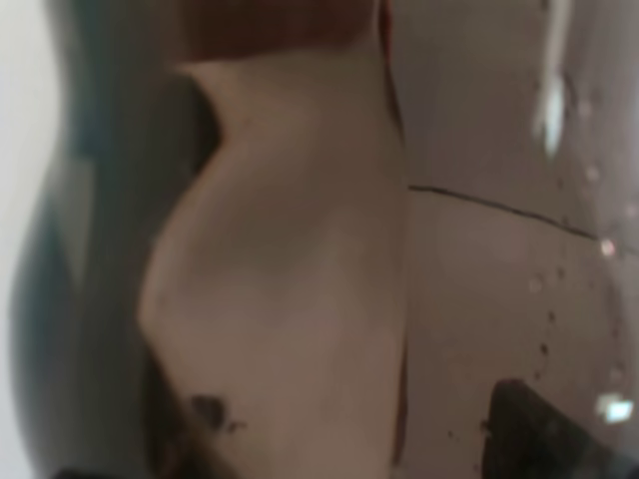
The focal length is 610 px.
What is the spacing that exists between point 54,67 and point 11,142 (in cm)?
3.2

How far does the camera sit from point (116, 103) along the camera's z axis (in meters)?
0.242

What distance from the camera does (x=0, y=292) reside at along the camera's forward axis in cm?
22.6

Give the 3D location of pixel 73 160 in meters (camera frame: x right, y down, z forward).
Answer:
(-0.096, -0.031, 0.237)

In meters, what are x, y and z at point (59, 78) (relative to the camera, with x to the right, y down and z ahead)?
(-0.096, -0.060, 0.225)

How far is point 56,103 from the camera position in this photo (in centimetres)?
22.7

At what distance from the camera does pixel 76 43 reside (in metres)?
0.227

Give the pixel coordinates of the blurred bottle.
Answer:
(291, 300)

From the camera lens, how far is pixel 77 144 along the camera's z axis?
23.7 centimetres

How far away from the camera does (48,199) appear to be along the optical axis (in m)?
0.232

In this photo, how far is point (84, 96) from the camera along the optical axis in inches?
9.24

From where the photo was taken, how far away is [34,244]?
23.1 centimetres
